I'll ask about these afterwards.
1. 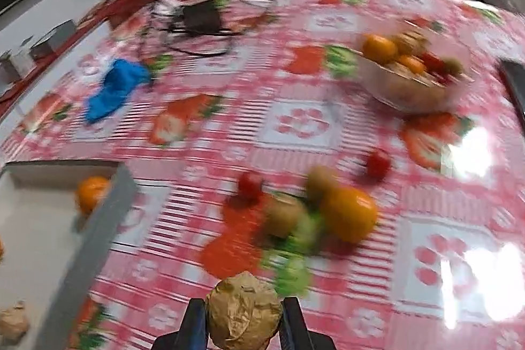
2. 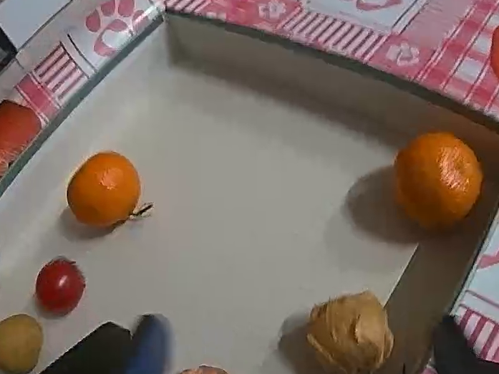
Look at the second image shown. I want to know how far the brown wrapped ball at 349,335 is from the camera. I'd say 139mm.
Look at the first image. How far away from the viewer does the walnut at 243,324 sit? Somewhere near 106mm.
